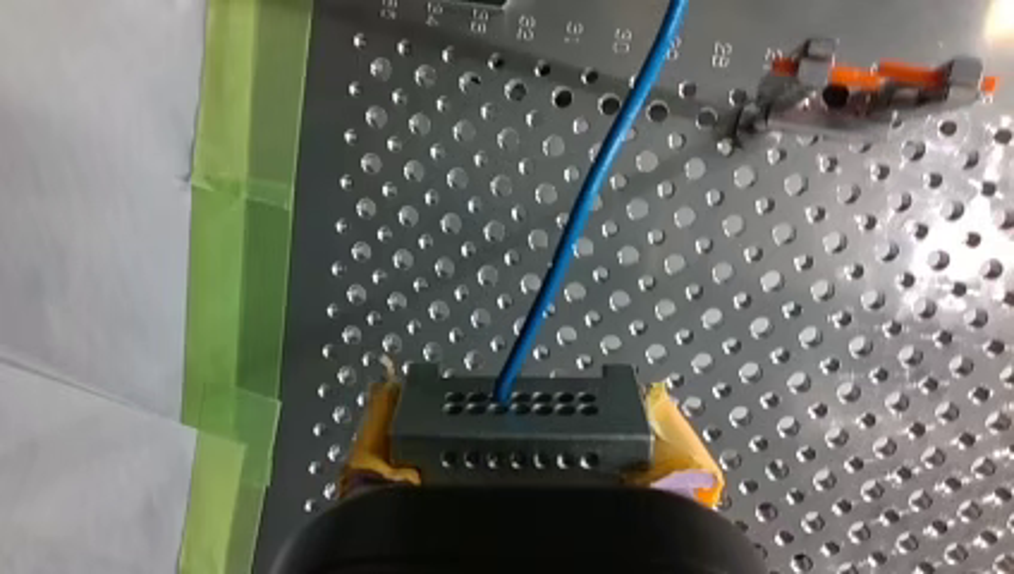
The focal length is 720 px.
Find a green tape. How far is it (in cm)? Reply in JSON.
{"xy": [240, 240], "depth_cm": 34.0}
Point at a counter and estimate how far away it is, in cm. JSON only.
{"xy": [838, 297], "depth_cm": 29.9}
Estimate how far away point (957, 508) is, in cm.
30.7
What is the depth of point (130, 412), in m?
0.37
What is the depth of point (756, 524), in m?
0.32
